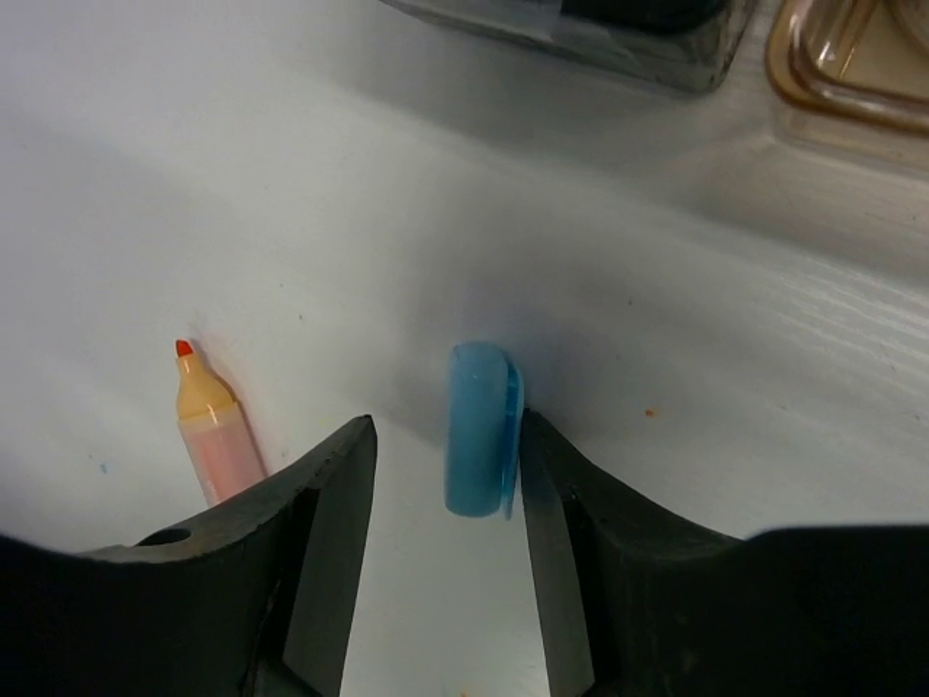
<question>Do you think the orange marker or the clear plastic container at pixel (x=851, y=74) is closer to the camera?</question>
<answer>the clear plastic container</answer>
